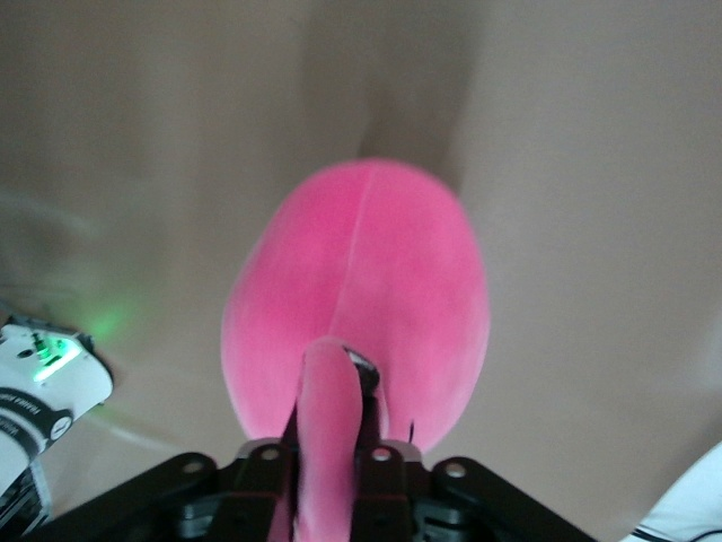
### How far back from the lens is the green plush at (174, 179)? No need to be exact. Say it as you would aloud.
not in frame

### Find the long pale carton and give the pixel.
not visible

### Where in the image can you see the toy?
(361, 271)

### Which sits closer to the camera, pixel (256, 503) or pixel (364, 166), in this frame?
pixel (256, 503)

